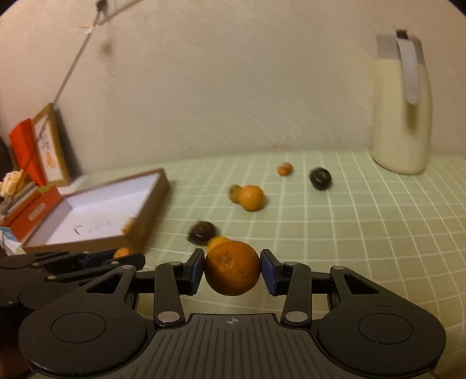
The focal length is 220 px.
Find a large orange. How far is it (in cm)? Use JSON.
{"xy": [232, 265], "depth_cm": 12.2}
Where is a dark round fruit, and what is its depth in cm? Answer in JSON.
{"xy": [321, 178], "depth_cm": 33.4}
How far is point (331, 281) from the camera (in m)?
0.080
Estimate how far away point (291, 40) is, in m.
0.361
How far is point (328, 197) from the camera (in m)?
0.324
